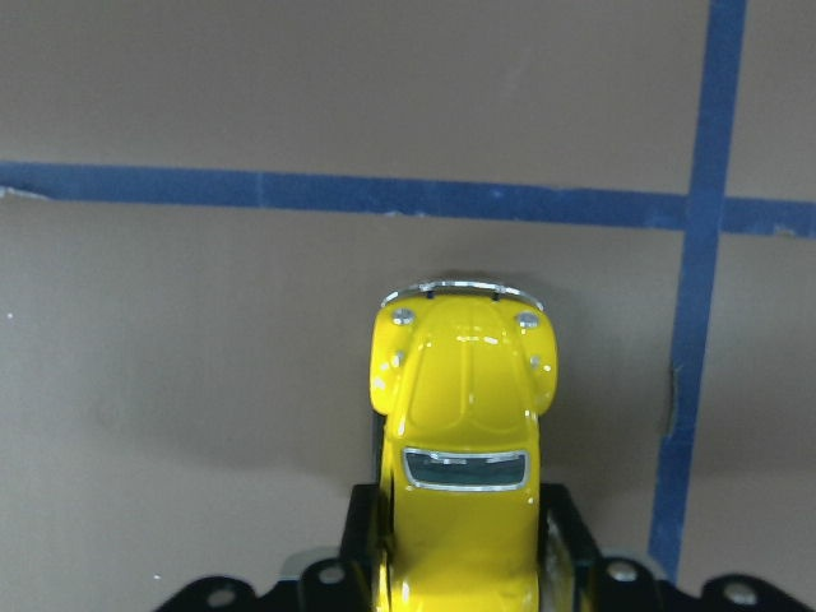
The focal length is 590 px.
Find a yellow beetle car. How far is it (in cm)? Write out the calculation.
Pixel: (463, 349)
Opposite edges: (383, 446), (538, 446)
Size in the image = 538 - 383 = 155 px
Real size ≈ 3.6 cm
Depth = focal length × real size / size in the image = 590 × 3.6 / 155 = 13.7 cm
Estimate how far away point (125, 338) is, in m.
0.166
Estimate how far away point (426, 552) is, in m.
0.132
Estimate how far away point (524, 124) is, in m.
0.159
